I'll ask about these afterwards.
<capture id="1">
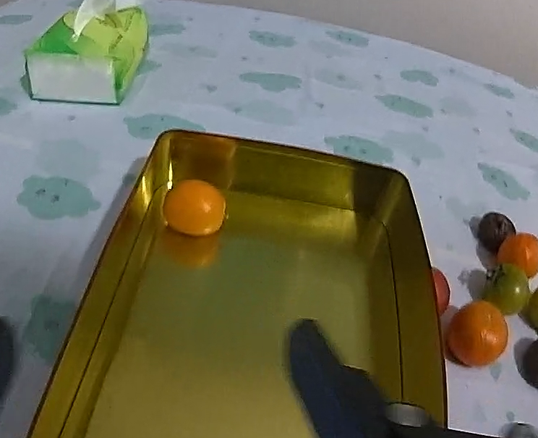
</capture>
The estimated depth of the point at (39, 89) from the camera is 37 centimeters.
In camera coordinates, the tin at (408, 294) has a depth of 27 centimeters.
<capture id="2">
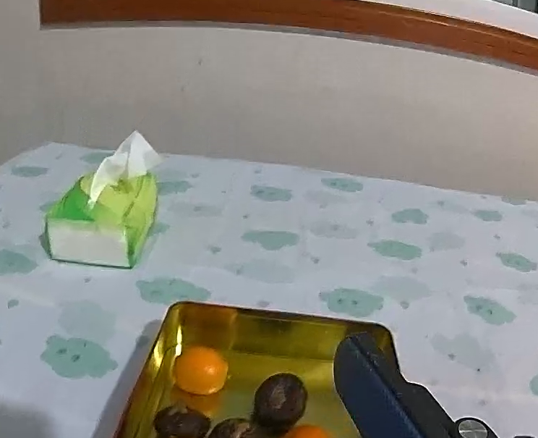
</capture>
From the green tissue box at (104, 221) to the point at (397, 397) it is 39 centimeters.
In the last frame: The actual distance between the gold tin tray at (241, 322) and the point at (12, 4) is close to 94 centimeters.
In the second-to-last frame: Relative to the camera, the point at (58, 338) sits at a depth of 22 centimeters.
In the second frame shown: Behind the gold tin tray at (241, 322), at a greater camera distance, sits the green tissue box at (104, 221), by 8 centimeters.
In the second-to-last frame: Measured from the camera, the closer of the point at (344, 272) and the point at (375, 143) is the point at (344, 272).
